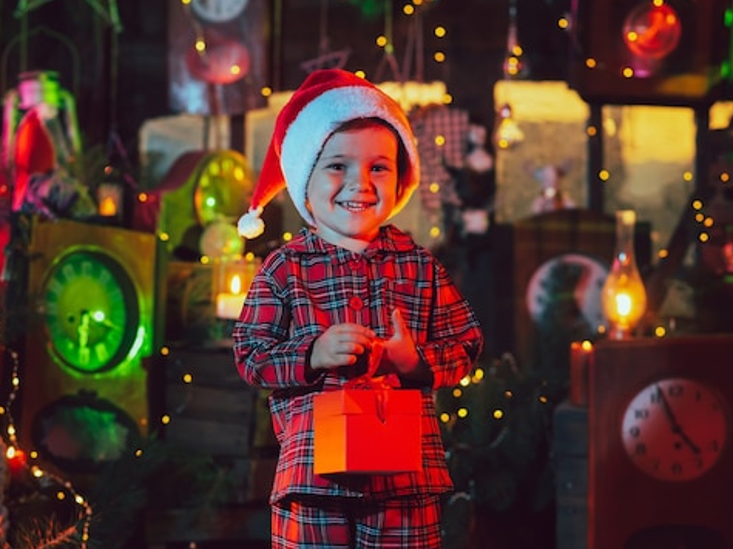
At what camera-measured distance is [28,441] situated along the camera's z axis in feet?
14.8

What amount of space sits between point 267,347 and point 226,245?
2522mm

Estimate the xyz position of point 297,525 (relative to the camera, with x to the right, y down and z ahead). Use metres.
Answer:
(-0.14, 0.50, 2.83)

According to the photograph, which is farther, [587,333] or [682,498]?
[587,333]

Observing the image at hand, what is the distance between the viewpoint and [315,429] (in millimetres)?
2752

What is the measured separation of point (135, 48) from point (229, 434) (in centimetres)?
252

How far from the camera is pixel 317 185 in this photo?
2948 mm

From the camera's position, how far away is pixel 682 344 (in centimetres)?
423

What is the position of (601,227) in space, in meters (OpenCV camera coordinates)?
(1.04, -0.21, 6.24)

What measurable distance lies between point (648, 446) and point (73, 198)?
2048 mm

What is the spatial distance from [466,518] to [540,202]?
2.04 metres

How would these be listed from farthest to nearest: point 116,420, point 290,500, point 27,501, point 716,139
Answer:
point 716,139, point 116,420, point 27,501, point 290,500

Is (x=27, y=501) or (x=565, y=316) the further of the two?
(x=565, y=316)

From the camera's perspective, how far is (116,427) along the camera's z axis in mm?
4850

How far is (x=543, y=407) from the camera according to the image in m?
5.00

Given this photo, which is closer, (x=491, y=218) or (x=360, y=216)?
(x=360, y=216)

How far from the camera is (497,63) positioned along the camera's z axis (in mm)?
6644

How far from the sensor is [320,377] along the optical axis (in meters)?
2.84

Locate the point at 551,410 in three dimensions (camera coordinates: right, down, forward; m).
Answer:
(0.66, 0.49, 5.03)

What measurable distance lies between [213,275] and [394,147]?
2246 mm

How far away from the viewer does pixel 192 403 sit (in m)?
5.04

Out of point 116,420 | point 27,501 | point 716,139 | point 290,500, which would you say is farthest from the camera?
point 716,139

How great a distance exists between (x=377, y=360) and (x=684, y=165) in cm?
422
